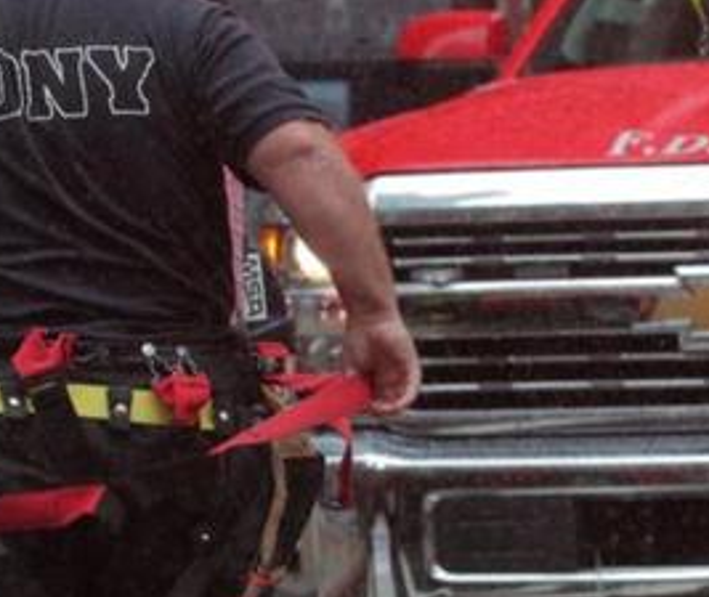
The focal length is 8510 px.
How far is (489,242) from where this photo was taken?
1601 centimetres

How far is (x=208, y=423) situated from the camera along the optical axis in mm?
11338

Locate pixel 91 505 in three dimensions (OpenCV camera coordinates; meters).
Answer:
(-0.34, 0.27, 11.14)

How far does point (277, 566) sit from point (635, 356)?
14.5 ft

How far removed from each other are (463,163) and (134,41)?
4.80 meters

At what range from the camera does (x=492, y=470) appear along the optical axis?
15.8 metres

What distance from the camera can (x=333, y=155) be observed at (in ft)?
36.7

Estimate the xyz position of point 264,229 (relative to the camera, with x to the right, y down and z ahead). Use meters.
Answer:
(-0.18, -0.14, 16.69)

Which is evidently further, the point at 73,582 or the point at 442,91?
the point at 442,91

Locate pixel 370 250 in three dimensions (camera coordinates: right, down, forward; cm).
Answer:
(2, -6, 1118)

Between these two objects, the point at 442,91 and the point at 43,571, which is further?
the point at 442,91

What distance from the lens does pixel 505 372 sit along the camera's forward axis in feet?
52.5

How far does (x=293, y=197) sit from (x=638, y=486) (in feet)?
14.9

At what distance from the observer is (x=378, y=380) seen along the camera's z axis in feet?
36.9

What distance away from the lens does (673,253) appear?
1583cm

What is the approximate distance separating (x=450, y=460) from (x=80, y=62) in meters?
4.59

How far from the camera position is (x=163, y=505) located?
11.4 meters

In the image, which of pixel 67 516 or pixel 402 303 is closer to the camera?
pixel 67 516

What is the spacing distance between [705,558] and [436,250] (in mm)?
866

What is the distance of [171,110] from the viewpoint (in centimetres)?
1135

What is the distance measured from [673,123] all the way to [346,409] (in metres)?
4.92
